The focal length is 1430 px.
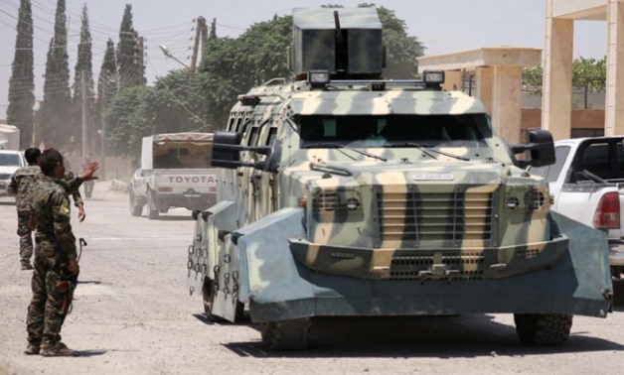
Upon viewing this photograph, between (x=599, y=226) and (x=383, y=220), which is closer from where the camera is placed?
(x=383, y=220)

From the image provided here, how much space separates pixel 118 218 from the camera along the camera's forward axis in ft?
128

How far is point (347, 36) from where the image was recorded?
15812 millimetres

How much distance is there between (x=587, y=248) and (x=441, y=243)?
4.65ft

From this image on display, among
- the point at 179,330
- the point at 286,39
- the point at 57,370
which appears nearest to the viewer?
the point at 57,370

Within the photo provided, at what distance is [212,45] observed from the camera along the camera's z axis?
68062 millimetres

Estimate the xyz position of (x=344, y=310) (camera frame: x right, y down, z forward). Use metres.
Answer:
(0.25, 0.97, 11.26)

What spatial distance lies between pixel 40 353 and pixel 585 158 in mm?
7335

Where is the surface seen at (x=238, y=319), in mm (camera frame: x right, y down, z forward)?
(-729, 1324, 14234)

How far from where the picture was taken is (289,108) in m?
12.9

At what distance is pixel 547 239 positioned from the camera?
37.9 feet

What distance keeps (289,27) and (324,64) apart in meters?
48.2

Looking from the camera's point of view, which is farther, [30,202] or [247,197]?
[247,197]

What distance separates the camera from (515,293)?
11.5 m

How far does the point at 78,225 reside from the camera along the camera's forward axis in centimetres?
3381

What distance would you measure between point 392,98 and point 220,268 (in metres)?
2.22

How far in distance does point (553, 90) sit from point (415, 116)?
25.3m

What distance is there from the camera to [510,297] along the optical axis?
452 inches

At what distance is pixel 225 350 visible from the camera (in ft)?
38.9

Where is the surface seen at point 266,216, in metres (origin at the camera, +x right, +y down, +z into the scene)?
(-0.38, 0.25, 11.95)

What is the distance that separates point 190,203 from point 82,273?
17253 mm

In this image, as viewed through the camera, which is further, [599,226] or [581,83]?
[581,83]

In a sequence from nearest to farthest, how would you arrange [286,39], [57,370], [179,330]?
1. [57,370]
2. [179,330]
3. [286,39]
